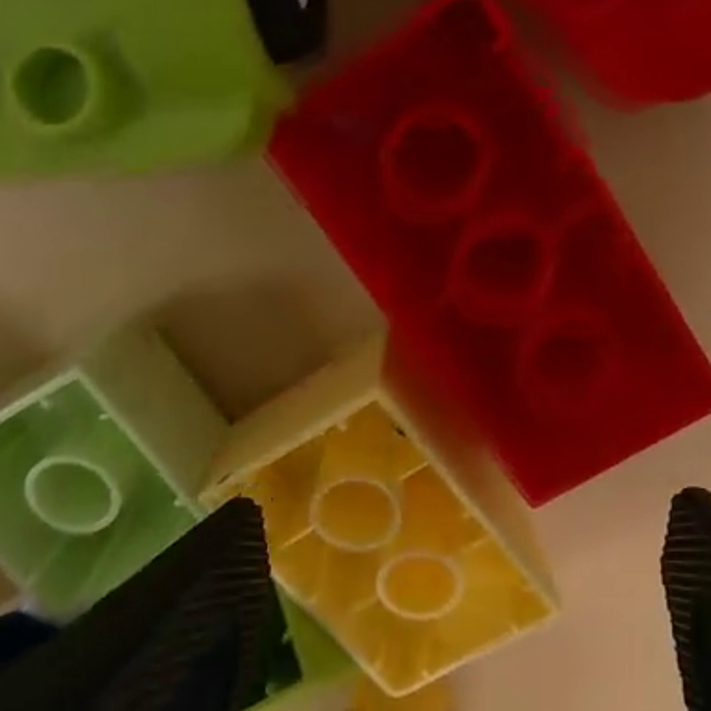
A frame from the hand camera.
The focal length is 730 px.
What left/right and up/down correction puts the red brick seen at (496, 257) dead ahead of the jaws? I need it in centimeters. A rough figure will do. Right: 0 centimetres / up: 3 centimetres.
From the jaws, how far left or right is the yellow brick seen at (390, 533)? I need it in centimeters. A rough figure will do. Left: 1 centimetre.
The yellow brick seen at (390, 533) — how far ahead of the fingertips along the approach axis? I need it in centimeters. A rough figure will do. 1 centimetre.
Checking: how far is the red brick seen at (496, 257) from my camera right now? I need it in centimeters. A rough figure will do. 10 centimetres.
